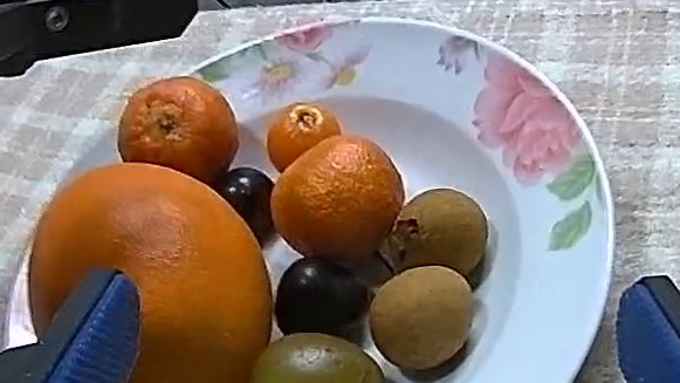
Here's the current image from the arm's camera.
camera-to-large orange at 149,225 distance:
6.4 in
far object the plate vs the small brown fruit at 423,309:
The plate
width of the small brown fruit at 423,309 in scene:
1.0 in
